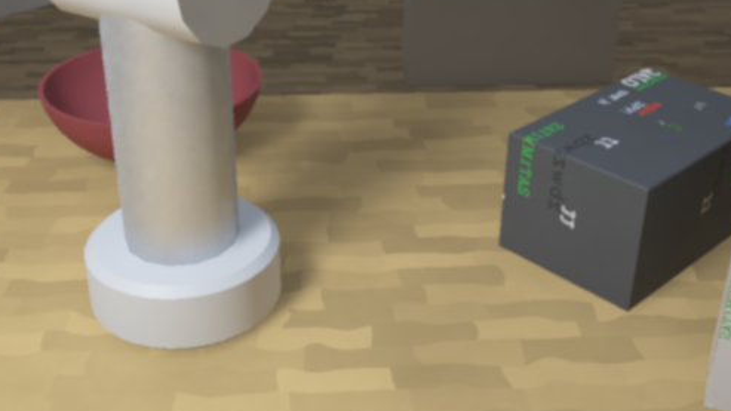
depth to the box seen at (x=629, y=184)	43.6 cm
measured depth of the surface at (x=638, y=184)	43.4 cm
the surface at (x=153, y=143) camera depth	39.9 cm
depth reading for the surface at (x=137, y=275)	42.4 cm
measured distance the box seen at (x=629, y=184) to the surface at (x=242, y=116)	24.0 cm
depth reading for the surface at (x=159, y=294)	41.6 cm
the surface at (x=242, y=116) vs the surface at (x=620, y=71) closest	the surface at (x=242, y=116)
